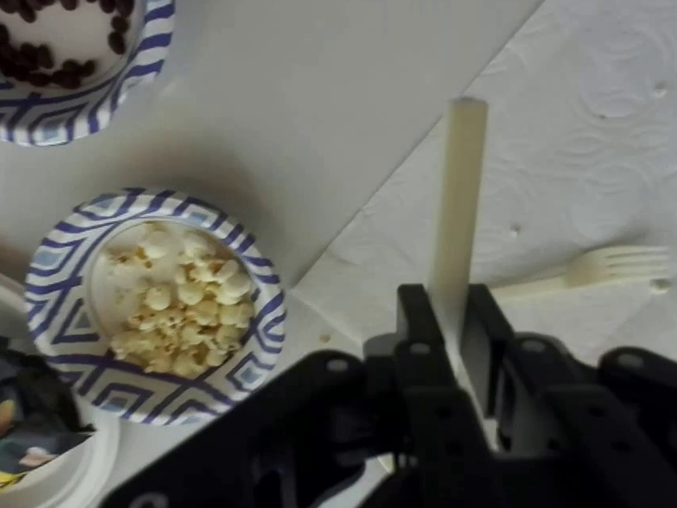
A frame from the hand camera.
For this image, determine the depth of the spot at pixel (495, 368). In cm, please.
It's 13.7 centimetres away.
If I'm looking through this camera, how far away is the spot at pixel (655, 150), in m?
Its depth is about 0.338 metres.
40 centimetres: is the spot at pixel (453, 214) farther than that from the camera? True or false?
false
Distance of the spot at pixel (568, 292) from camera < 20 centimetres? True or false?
false
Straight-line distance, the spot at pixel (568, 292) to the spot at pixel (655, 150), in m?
It comes to 0.098 metres.
